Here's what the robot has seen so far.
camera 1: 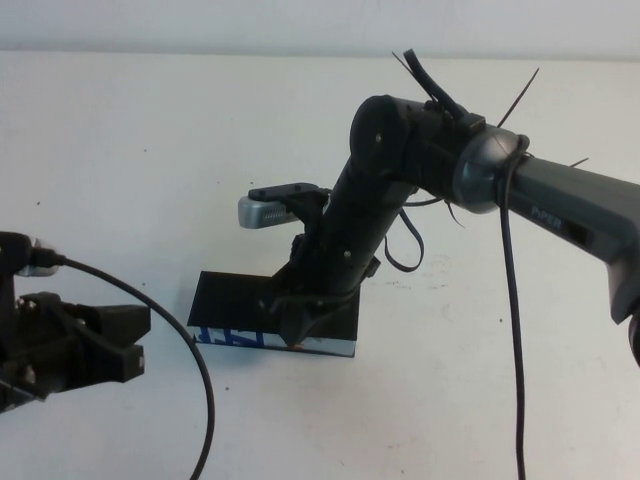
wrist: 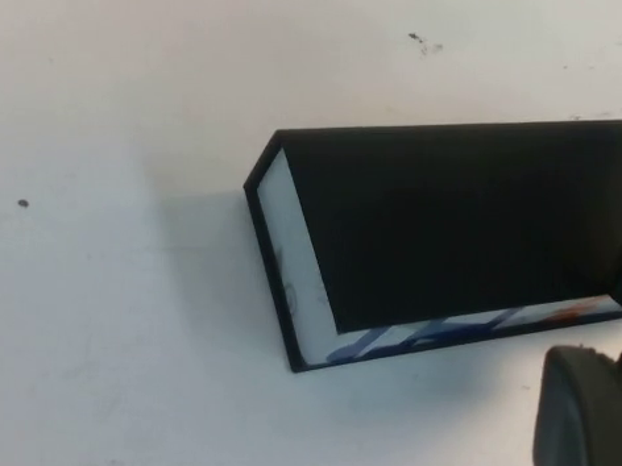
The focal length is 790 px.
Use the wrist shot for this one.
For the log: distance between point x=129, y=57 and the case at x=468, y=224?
It comes to 15.0 cm.
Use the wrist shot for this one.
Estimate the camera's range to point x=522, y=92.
The depth is 36.5 cm.
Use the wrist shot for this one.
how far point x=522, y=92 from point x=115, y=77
Just about 18.1 cm.
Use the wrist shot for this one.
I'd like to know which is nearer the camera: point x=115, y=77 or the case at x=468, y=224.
the case at x=468, y=224
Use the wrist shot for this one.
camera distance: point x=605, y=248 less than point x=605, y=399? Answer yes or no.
No
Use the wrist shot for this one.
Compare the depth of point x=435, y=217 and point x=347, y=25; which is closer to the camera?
The nearer one is point x=435, y=217.
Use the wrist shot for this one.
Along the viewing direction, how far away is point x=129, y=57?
31.3 cm or so.
